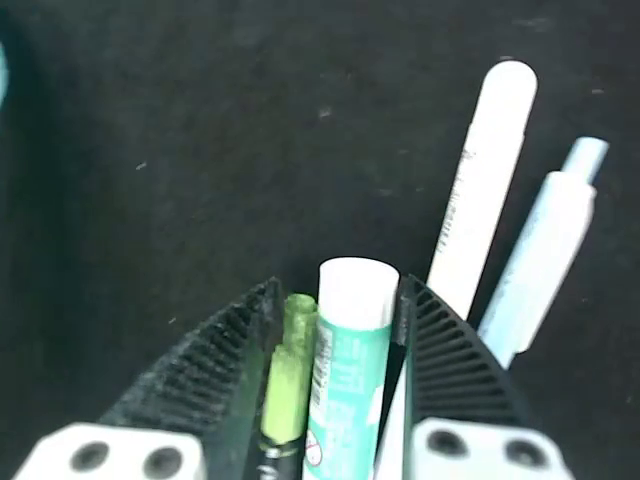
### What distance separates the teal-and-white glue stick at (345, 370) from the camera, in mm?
Approximately 114 millimeters.

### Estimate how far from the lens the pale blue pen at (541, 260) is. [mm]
About 117 millimeters.

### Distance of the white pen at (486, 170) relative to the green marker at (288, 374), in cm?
It comes to 7.5 centimeters.

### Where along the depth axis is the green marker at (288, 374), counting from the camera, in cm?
Maybe 12.3 centimeters.

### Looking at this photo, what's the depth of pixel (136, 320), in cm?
That's 13.4 centimeters.

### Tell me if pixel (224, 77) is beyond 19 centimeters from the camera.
no

